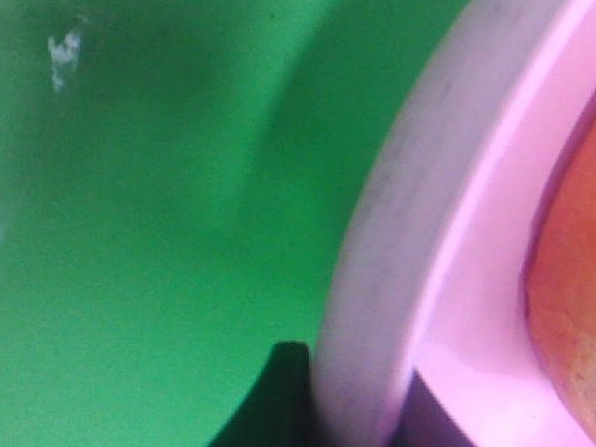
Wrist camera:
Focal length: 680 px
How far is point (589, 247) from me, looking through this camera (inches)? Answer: 5.3 inches
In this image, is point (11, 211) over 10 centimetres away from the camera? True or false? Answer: True
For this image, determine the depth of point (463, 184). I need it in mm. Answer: 80 millimetres
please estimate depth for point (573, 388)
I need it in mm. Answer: 138 millimetres
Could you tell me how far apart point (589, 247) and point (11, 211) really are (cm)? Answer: 12.2 centimetres
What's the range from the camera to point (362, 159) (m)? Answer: 0.192 metres
